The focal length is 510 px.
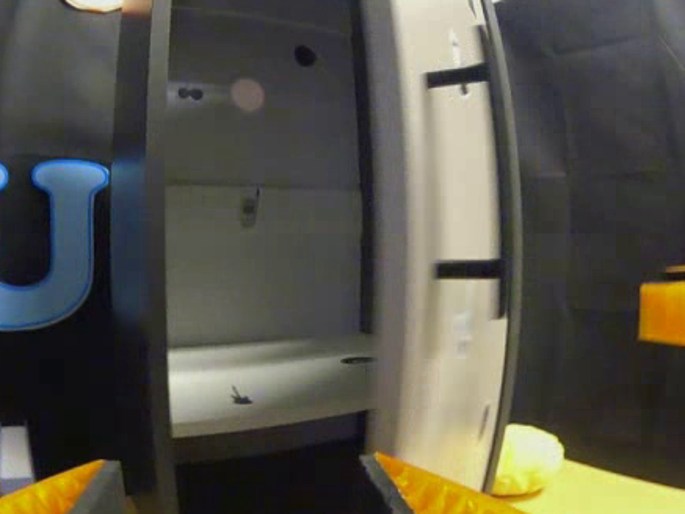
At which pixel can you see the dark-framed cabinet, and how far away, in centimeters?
(256, 174), 68.9 centimeters

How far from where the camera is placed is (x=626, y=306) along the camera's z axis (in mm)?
1100

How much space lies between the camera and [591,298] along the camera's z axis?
1168 millimetres

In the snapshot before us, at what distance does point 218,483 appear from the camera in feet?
1.941

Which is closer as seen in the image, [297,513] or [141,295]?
[141,295]

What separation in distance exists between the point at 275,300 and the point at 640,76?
1.096 metres

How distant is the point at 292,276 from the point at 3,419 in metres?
0.528

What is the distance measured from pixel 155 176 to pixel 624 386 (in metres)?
1.215

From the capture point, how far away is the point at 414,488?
132 mm

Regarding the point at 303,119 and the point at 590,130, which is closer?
the point at 303,119

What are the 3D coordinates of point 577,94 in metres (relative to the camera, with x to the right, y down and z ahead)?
(0.649, -0.464, 1.173)

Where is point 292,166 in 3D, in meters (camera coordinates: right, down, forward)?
(-0.071, -0.149, 0.717)

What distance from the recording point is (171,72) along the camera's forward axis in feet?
2.044

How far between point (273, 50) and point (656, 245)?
98.9 cm

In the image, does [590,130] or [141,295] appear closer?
[141,295]

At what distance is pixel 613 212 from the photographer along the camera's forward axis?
1127 millimetres

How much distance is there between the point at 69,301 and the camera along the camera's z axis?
674 mm

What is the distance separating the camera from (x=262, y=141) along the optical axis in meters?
0.692
